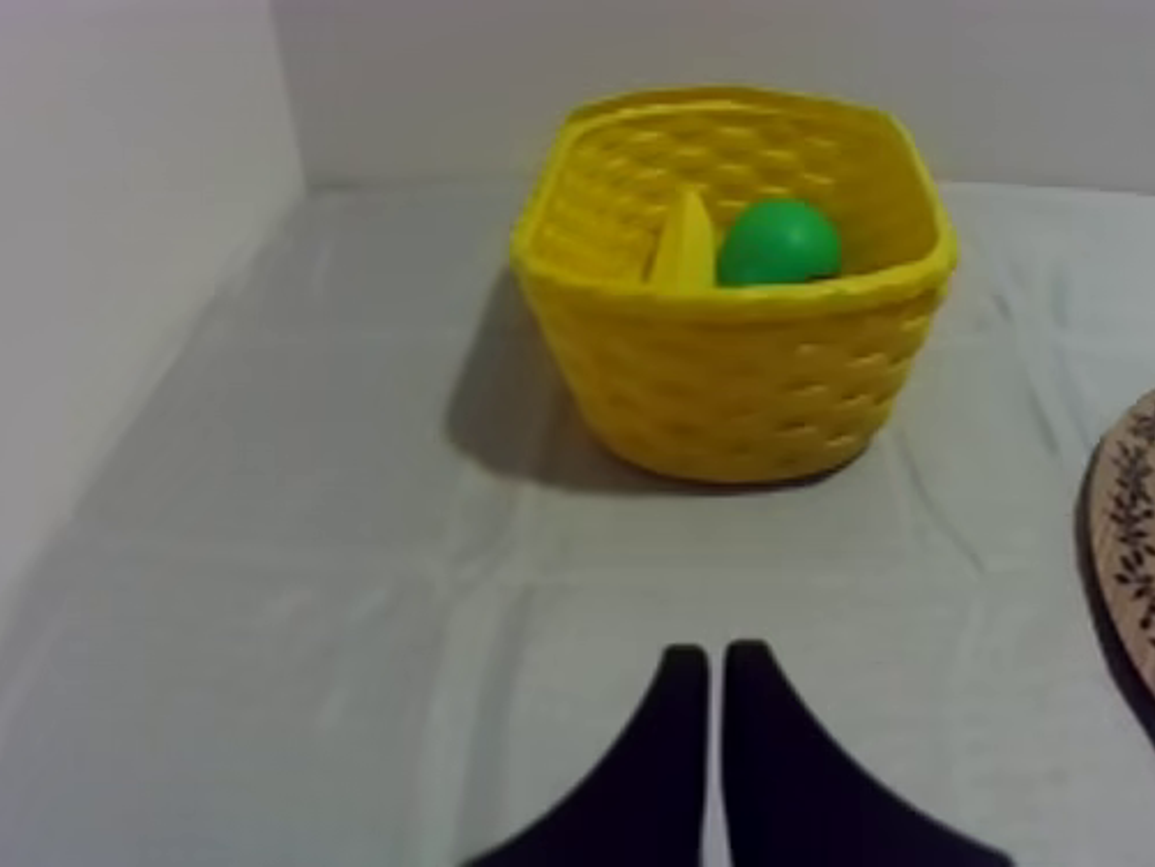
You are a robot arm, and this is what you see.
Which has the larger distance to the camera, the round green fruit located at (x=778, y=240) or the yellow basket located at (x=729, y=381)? round green fruit
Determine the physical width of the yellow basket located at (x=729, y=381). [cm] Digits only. 17.4
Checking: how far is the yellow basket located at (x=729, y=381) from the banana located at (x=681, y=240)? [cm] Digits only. 16.5
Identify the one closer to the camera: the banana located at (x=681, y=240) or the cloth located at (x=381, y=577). cloth
